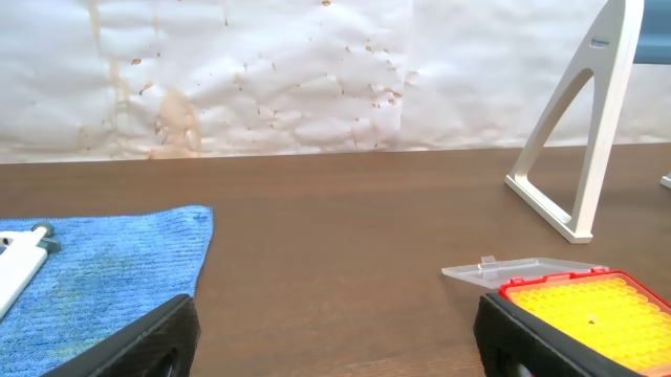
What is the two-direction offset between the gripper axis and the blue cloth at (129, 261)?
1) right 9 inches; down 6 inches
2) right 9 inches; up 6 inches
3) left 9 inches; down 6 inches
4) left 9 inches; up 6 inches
3)
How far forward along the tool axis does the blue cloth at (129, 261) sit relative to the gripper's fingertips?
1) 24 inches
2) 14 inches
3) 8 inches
3)
